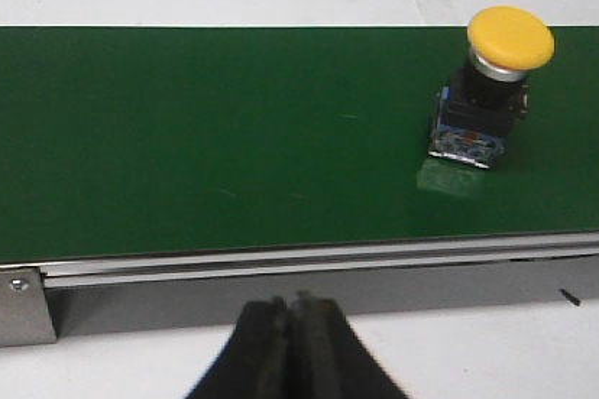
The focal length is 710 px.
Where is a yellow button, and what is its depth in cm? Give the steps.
Position in the image: (508, 36)
Endpoints: (469, 38), (553, 38)
Span in the image = 553 − 469 = 84 px
Real span ≈ 3.5 cm
Distance from the camera = focal length × real span ÷ span in the image = 710 × 3.5 ÷ 84 = 29.6 cm
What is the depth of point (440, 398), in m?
0.357
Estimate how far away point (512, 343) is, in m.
0.380
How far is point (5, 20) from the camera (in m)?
0.483
